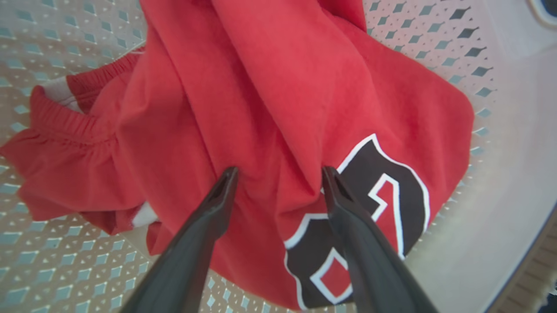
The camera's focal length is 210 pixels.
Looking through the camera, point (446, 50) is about 13 cm away.
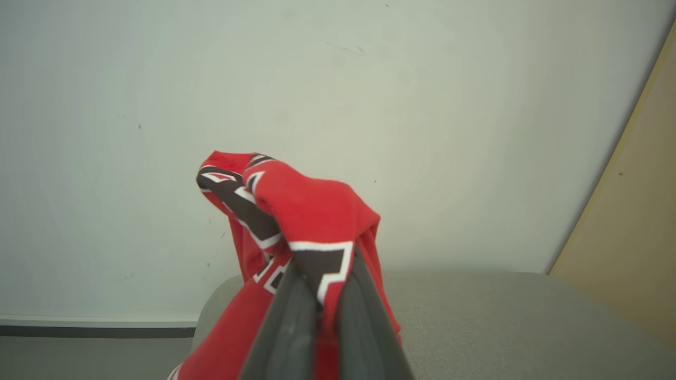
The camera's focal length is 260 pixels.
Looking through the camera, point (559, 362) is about 44 cm away.
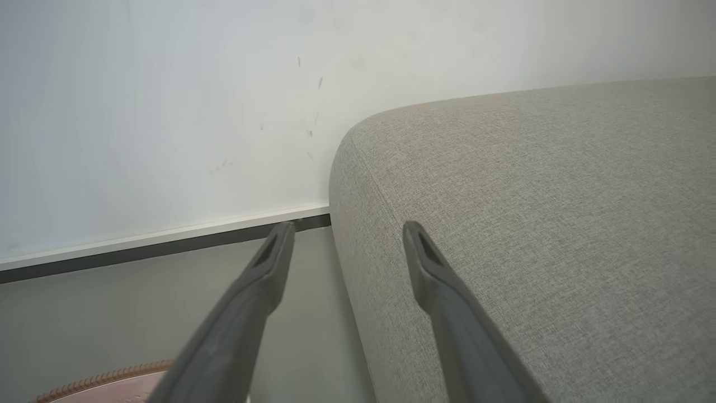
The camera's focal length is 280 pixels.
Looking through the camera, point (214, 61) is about 45 cm away.
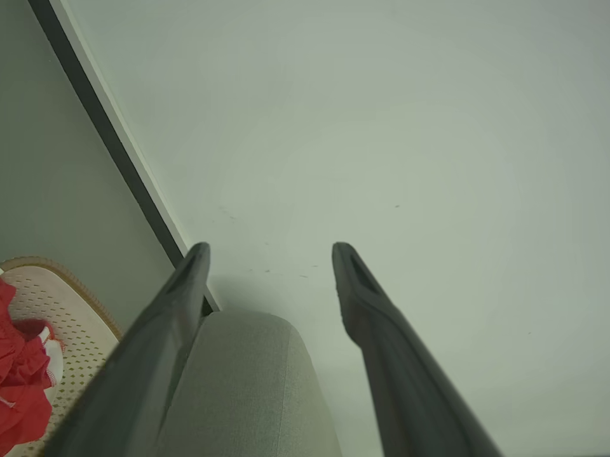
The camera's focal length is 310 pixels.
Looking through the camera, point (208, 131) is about 63 cm away.
